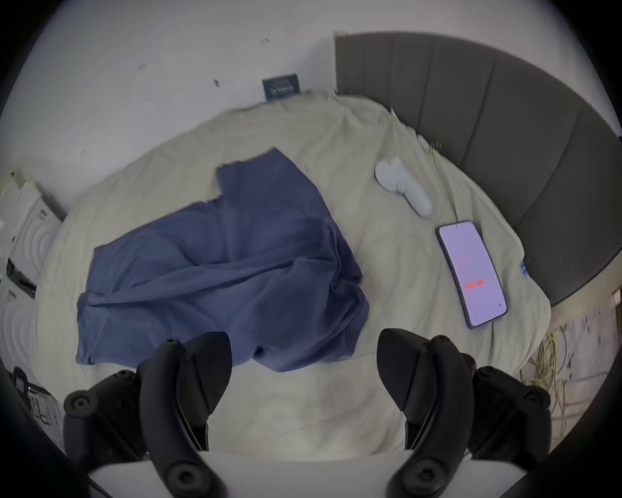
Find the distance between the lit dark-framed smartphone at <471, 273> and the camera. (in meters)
0.219
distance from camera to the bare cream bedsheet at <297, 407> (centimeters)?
17.5
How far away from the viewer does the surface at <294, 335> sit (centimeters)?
17.7
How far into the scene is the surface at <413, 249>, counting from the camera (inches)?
10.1
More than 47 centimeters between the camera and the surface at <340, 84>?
yes
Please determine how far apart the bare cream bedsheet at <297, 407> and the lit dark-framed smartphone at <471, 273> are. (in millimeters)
290
